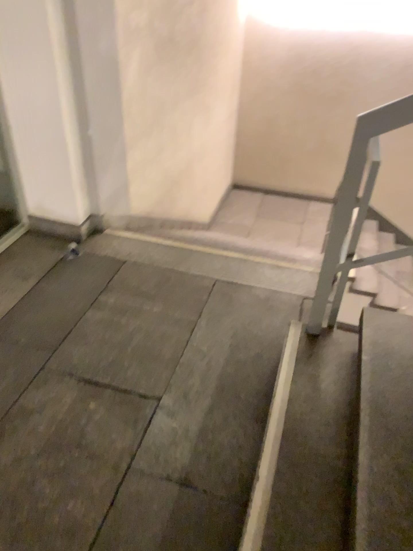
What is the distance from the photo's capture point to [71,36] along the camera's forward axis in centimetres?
232

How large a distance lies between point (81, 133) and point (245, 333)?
1.49 m

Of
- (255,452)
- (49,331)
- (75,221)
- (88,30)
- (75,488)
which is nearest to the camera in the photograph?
(75,488)

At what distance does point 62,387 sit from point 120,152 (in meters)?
1.61

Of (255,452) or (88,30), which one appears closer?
(255,452)

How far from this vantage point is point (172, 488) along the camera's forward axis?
157 centimetres

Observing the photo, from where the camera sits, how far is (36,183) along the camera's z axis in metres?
2.67

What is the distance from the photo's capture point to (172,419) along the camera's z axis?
70.9 inches

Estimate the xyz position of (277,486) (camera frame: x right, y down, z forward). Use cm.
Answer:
(23, 68, 143)

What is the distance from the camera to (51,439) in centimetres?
172

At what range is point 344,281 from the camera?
1904mm

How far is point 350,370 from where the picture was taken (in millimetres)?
1839

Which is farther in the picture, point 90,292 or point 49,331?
point 90,292

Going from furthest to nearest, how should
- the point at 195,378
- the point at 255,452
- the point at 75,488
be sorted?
the point at 195,378
the point at 255,452
the point at 75,488

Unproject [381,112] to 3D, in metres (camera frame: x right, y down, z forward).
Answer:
(0.56, -0.50, 1.45)

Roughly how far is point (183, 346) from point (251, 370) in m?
0.34

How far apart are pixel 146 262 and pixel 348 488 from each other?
1659 mm

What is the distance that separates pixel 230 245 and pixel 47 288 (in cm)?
115

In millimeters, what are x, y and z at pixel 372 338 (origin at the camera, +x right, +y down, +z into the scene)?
(635, 260, 1729)

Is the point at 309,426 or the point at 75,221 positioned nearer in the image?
the point at 309,426

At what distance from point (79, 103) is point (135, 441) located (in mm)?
1829

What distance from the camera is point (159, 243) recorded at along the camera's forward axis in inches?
111

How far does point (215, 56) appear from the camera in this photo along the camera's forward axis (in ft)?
16.0
